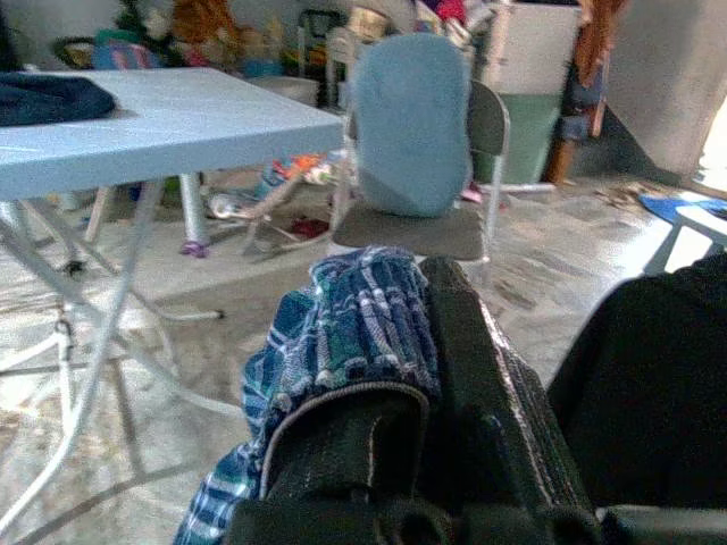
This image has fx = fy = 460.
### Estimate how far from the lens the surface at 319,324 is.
The depth of the surface at 319,324 is 0.069 m.

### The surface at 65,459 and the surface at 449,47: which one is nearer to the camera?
Between the surface at 65,459 and the surface at 449,47, the lens is nearest to the surface at 65,459.

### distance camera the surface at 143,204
The z-distance from the camera to the surface at 143,204 is 0.739 m.

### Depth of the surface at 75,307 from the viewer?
The depth of the surface at 75,307 is 0.791 m.

